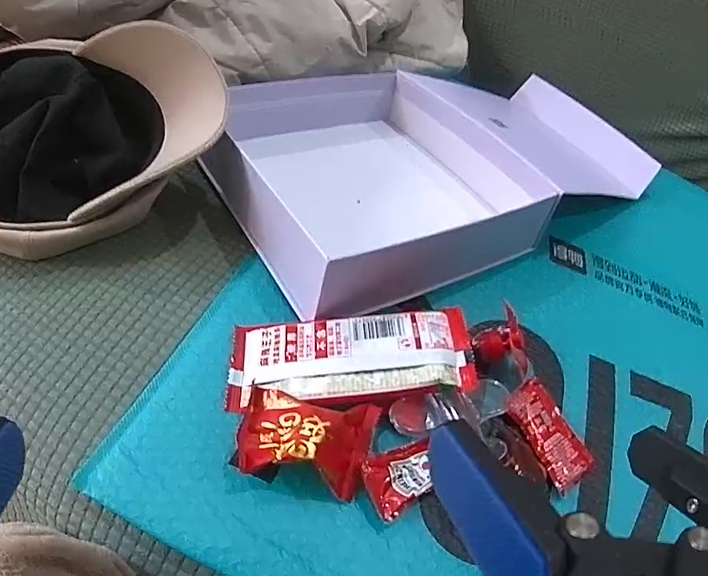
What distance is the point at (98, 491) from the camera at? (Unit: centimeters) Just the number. 20.2
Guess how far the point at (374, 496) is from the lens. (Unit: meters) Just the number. 0.227
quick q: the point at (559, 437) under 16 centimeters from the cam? nope
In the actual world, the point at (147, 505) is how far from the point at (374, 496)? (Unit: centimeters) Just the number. 11.0
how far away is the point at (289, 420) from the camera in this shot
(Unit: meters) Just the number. 0.227
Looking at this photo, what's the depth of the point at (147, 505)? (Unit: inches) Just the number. 8.1
